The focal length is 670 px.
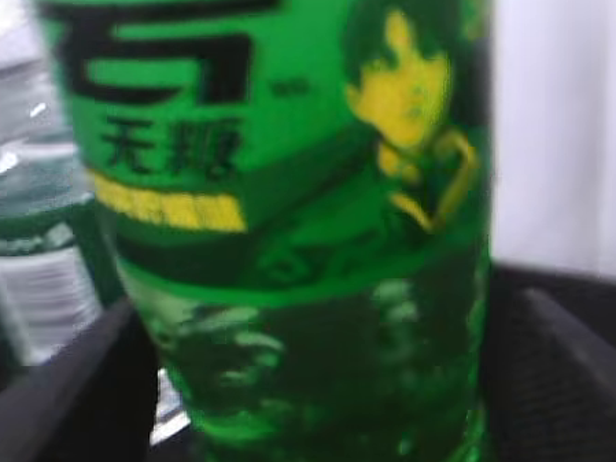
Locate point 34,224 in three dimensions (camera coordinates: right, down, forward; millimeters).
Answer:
(-61, -2, 154)

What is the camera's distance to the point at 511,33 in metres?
0.194

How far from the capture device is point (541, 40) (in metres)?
0.191

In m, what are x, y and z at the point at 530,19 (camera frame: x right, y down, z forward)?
(0.064, -0.061, 0.189)

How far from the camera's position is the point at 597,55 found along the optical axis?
0.609 ft

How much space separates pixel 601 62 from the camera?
0.612ft

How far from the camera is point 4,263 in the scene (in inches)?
6.27

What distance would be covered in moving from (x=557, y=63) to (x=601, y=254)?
0.217 feet

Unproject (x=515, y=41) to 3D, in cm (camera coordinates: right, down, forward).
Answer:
(6.1, -5.6, 19.4)

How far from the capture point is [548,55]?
0.630 feet

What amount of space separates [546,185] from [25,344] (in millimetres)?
158

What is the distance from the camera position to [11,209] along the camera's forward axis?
0.503 ft

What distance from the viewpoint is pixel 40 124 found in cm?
15.1

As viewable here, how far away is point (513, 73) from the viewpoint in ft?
0.655
